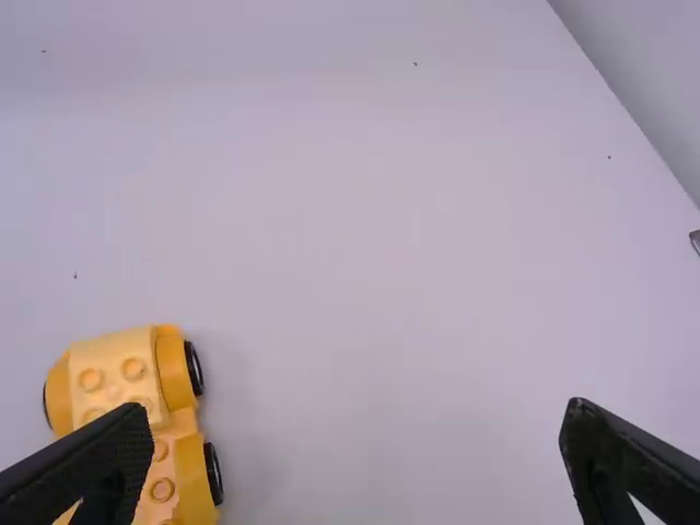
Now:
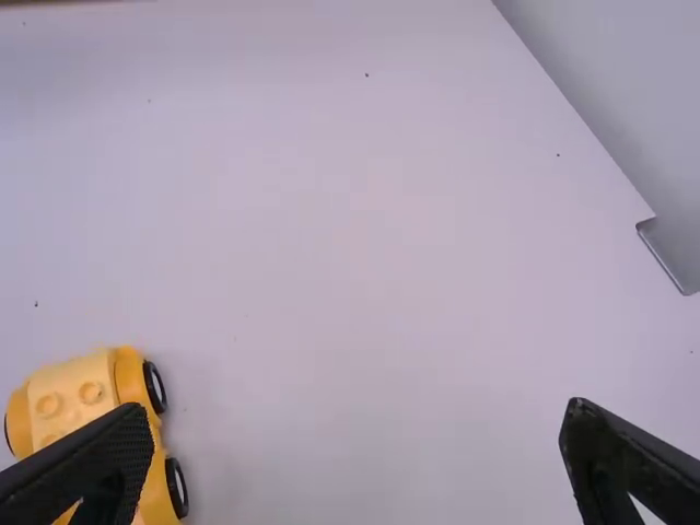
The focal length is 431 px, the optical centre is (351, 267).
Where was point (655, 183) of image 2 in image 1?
out of view
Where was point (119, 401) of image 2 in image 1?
[160, 380]
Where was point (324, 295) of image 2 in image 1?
[365, 286]
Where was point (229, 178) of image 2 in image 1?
[272, 161]
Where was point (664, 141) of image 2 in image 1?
out of view
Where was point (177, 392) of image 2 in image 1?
[214, 374]
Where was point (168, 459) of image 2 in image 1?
[206, 444]
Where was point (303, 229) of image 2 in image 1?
[346, 216]
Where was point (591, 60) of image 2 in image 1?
[646, 60]
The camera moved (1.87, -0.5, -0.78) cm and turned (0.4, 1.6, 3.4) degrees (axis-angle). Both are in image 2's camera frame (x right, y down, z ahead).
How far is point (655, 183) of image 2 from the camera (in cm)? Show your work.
Same point in image 1: out of view, so can't triangulate
Estimated depth ≈ 36.8 cm
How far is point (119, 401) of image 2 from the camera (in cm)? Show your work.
Same point in image 1: (160, 380)
Lens distortion: small
Corrected for the turn = (160, 380) rotated by (-0.4, -1.6, -3.4) degrees = (152, 396)
Shift in x = 152 - 119 = 33 px
Pixels from centre = 152 - 351 = -199 px
Depth = (focal length × move right - pixels from centre × move ahead) / shift = (431 × 1.87 - (-199) × (-0.78)) / 33 = (805.97 - 155.22) / 33 = 650.75 / 33 = 19.7 cm
